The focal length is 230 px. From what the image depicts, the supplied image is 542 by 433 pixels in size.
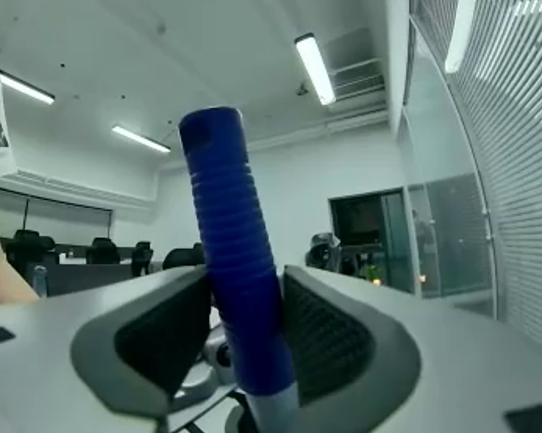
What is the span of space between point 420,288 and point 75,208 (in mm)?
6427

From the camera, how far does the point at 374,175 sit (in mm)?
3958

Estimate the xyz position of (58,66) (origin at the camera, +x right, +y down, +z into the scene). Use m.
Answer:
(-3.291, -2.106, 2.252)

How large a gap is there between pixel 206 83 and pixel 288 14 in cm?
178.3

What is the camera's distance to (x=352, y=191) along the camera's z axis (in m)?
4.10

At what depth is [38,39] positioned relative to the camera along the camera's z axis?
5.532 ft

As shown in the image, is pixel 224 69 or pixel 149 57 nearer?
pixel 149 57

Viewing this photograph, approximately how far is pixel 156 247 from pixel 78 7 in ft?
17.34

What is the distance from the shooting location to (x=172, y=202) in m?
5.51

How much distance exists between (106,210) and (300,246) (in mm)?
4324

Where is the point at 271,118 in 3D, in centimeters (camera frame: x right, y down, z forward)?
(2.7, -199.1, 451.3)

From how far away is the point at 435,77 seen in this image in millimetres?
1189

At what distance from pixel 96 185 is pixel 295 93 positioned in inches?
181.23

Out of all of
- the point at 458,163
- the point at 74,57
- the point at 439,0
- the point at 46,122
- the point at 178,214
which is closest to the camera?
the point at 439,0

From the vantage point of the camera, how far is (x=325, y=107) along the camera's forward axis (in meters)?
4.02

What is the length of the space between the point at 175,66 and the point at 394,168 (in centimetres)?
394.9

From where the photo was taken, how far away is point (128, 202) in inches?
198.29

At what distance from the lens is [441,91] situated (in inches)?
46.46

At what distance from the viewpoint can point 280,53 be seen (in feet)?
9.54

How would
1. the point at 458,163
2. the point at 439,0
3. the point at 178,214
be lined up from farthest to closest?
the point at 178,214, the point at 458,163, the point at 439,0

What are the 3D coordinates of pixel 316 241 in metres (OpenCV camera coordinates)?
(0.577, 0.326, 3.096)

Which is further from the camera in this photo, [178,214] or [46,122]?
[178,214]

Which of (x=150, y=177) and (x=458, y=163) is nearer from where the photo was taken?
(x=458, y=163)
